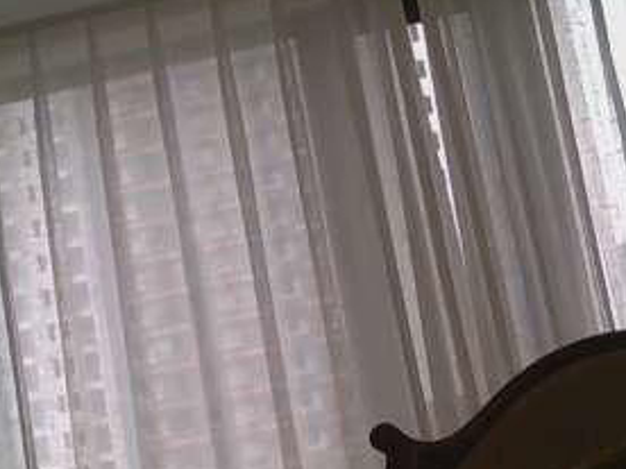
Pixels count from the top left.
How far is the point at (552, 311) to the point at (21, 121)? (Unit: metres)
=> 1.666
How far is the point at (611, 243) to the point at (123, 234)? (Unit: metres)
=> 1.391
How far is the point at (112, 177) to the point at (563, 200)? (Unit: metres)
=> 1.307
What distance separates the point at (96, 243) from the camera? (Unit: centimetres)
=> 263.9
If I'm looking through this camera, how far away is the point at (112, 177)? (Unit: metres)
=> 2.674
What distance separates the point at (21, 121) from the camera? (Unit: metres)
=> 2.752
